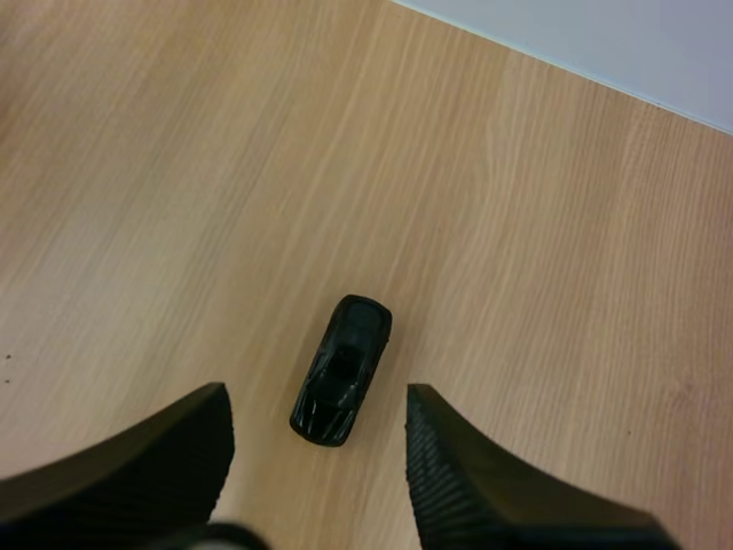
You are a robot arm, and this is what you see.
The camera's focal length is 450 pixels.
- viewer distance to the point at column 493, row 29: 25.6 cm
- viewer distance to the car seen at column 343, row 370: 19.2 cm
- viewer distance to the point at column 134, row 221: 21.4 cm
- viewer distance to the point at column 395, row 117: 24.4 cm
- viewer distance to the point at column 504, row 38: 25.9 cm
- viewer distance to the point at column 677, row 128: 26.5 cm
